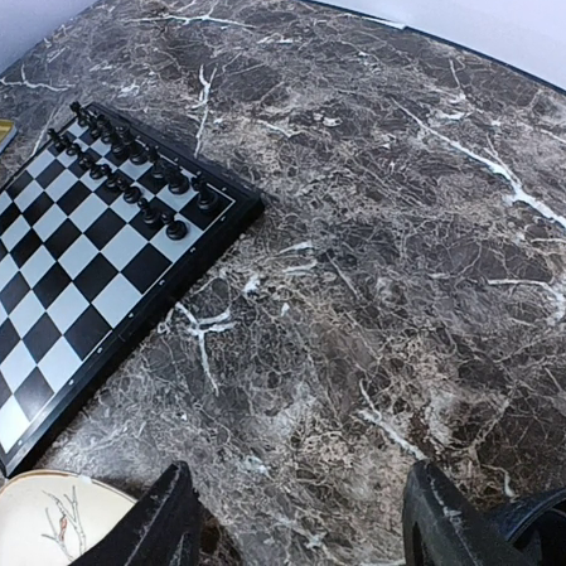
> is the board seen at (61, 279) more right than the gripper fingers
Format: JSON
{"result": false}
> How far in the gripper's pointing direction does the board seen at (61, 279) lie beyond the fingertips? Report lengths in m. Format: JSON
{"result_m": 0.211}
